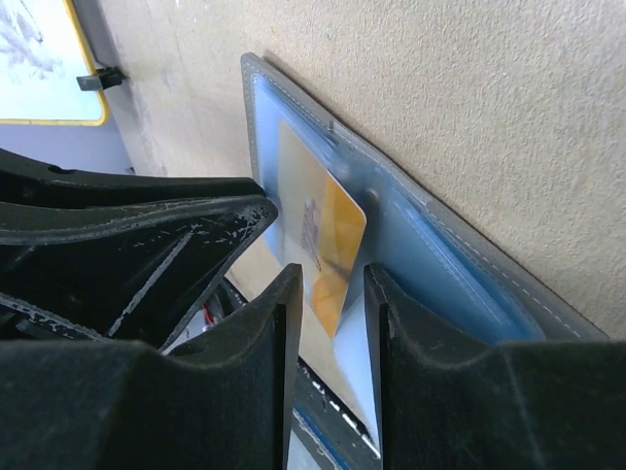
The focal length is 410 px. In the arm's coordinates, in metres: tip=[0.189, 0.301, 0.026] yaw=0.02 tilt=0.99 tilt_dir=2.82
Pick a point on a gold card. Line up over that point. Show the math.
Gold card: at (327, 233)
Spot straight below the gripper: (342, 267)
Gap right in the image ≈ -0.009 m
Gap up in the image ≈ 0.011 m
Image right, in the arm's axes = (cos(yaw), sin(yaw)) = (cos(0.02), sin(0.02)) = (1.000, 0.020)
Image up, in the arm's axes = (-sin(yaw), cos(yaw)) = (-0.020, 1.000)
Move = gap right × image right + gap up × image up = -0.009 × (1.000, 0.020) + 0.011 × (-0.020, 1.000) = (-0.009, 0.011) m
Goal = tip + move = (0.189, 0.301) + (-0.009, 0.011) = (0.180, 0.312) m
Distance to move = √((-0.009)² + 0.011²) = 0.014 m
Lined up already (within 0.02 m)? 0.014 < 0.02, so yes
